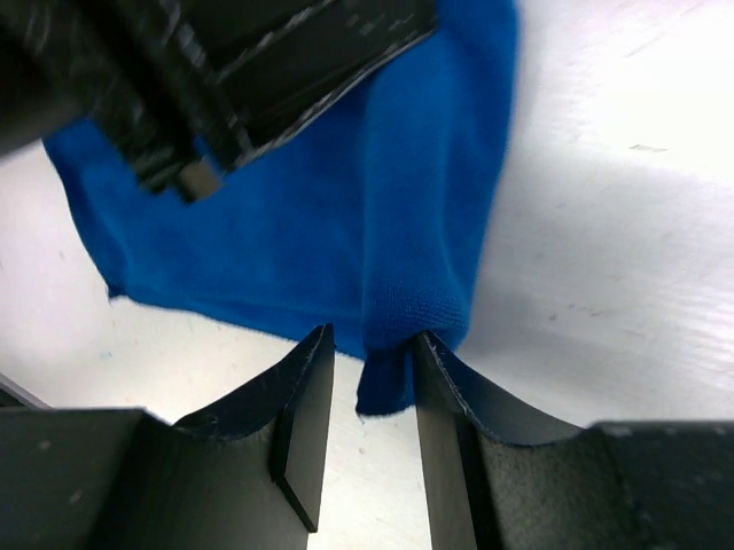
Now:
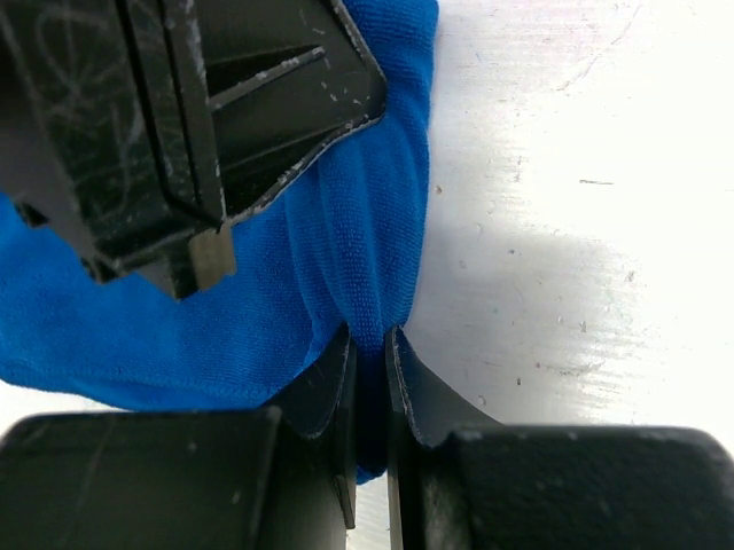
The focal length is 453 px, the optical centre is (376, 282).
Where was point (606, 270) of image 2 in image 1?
[642, 227]
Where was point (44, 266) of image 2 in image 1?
hidden
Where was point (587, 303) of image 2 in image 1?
[621, 254]
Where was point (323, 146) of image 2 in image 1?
moved
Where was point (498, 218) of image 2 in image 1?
[552, 173]
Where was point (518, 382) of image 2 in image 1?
[552, 315]
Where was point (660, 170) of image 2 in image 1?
[708, 140]
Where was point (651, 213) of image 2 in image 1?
[693, 180]
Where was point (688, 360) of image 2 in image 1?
[703, 310]
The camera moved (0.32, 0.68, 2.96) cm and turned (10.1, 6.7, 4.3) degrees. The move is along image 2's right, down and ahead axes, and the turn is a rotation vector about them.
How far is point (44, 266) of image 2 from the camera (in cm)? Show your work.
Match in image 1: hidden, so can't triangulate
Estimated depth: about 19.6 cm
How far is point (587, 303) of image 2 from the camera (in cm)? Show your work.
Match in image 1: (621, 254)
Lens distortion: small
With the camera's turn undone = (621, 254) rotated by (-10.1, -6.7, -4.3) degrees = (557, 318)
Shift in x = 557 - 587 = -30 px
Pixels from centre = 557 - 376 = 181 px
Depth = (focal length * move right - pixels from centre * move ahead) / shift = (453 * 0.32 - 181 * 2.96) / (-30) = (144.96 - 535.76) / (-30) = -390.8 / (-30) = 13.0 cm
